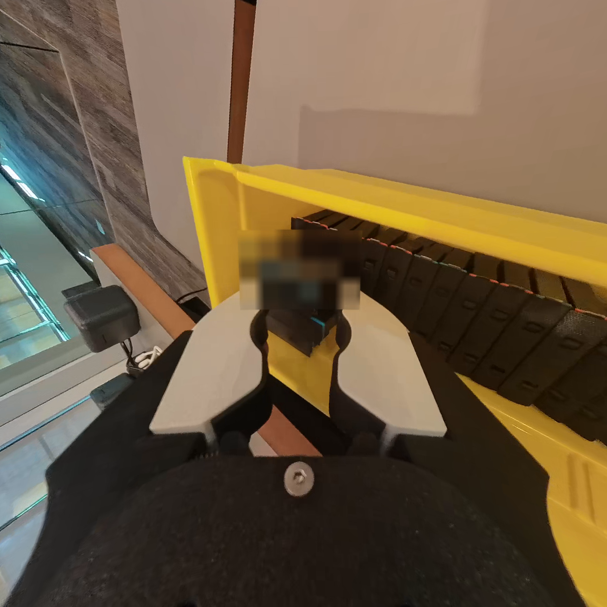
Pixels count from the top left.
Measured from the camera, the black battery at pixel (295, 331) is 0.15 meters away.
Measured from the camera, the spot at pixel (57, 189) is 3.28 meters away.
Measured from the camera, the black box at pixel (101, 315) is 0.30 meters away.
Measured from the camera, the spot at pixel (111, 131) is 1.72 meters away.
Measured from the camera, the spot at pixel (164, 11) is 0.21 meters away.
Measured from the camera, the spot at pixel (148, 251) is 2.26 meters away.
